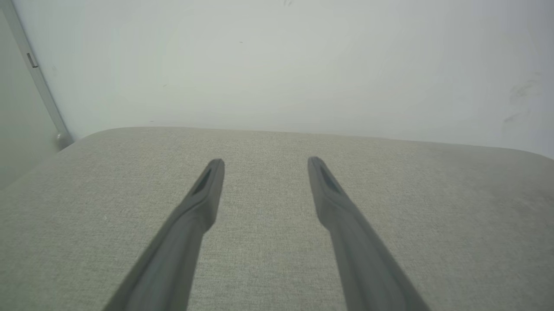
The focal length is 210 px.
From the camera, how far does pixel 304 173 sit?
1.056ft

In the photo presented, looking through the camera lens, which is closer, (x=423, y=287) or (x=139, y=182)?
(x=423, y=287)

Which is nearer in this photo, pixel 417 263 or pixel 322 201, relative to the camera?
pixel 322 201

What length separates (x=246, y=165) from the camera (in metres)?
0.333

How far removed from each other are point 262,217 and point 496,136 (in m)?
0.871

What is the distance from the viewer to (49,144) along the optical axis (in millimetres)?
596

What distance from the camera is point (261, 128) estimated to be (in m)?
0.645

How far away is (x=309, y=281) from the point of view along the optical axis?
0.615 ft

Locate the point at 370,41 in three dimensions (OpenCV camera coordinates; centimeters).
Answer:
(23.8, -27.0, 53.0)

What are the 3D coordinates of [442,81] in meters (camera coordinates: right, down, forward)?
(0.467, -0.186, 0.584)

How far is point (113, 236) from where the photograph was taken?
0.212 meters

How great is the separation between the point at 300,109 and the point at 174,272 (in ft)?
1.926

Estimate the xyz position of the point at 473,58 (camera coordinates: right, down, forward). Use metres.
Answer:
(0.536, -0.243, 0.554)

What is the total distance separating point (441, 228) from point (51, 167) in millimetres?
555

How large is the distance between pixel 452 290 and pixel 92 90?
0.844 m

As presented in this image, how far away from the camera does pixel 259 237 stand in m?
0.222

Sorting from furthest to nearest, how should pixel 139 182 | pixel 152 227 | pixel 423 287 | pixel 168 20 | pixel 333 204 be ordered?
pixel 168 20
pixel 139 182
pixel 152 227
pixel 423 287
pixel 333 204

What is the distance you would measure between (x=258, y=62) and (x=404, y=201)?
457 millimetres

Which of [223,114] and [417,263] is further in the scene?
[223,114]

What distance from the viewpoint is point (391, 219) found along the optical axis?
0.829 feet

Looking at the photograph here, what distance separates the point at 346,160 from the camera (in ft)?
1.190

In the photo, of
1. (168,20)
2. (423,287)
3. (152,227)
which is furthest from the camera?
(168,20)

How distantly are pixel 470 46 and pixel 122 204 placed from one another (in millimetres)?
827
